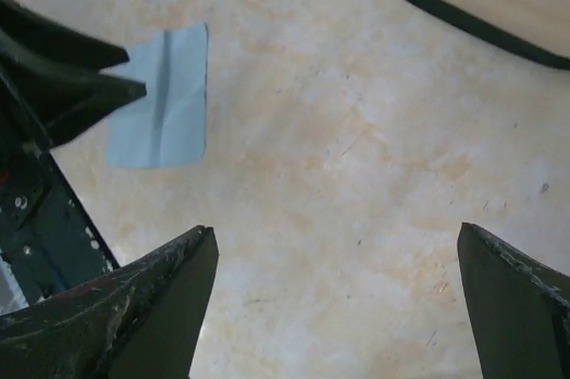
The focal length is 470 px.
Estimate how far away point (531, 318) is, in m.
0.094
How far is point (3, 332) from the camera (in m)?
0.067
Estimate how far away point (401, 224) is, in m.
0.330
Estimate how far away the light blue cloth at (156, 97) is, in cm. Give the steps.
True size ≈ 13.4 cm
Edges: (155, 167), (157, 35)
Size in the image = √((157 - 155)² + (167 - 35)²) = 132 px
Distance = focal length × true size / size in the image = 470 × 13.4 / 132 = 47.7 cm
